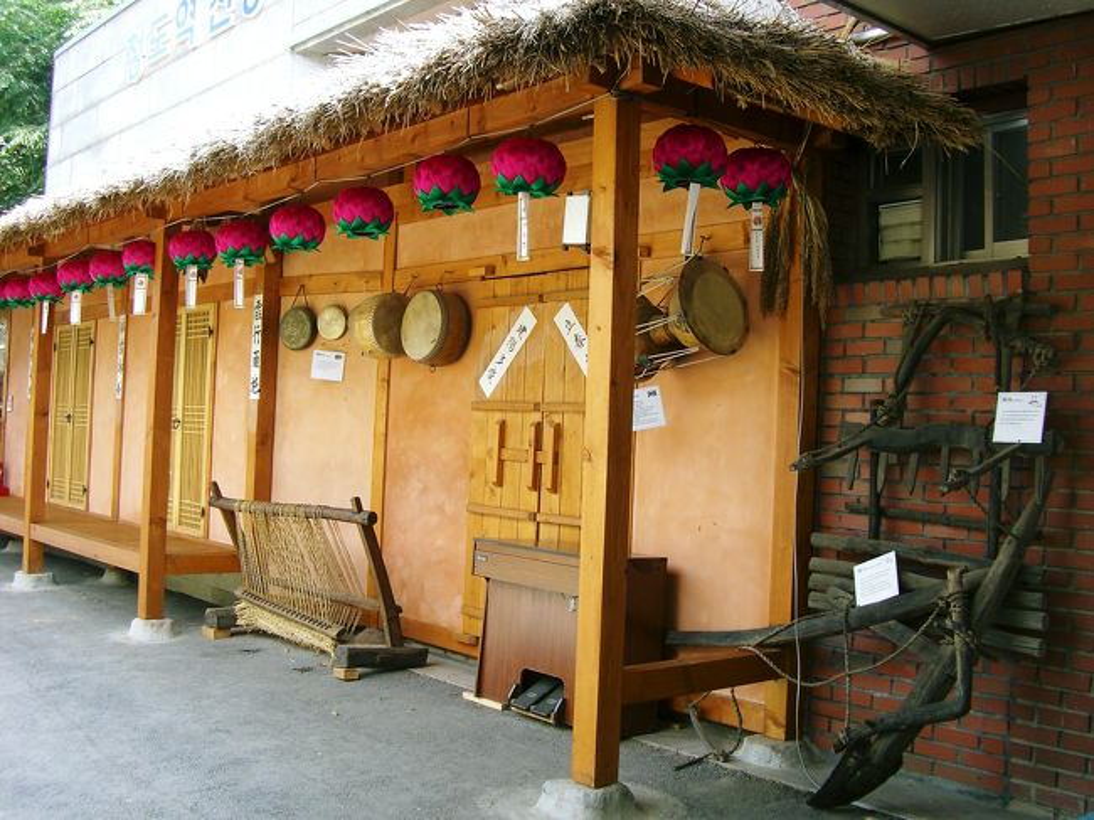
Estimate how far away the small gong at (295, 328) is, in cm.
785.0
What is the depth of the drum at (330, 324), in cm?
790.7
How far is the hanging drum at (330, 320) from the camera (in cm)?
790.7
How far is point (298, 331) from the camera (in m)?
7.808
